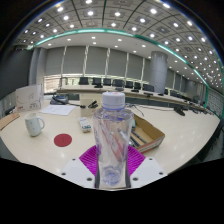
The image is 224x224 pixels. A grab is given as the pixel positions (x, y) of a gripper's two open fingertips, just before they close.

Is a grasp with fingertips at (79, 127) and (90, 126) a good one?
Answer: Yes

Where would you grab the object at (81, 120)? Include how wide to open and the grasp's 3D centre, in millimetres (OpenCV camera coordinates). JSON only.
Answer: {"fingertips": [[77, 128], [93, 127]], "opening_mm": 85, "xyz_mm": [-145, 85, 443]}

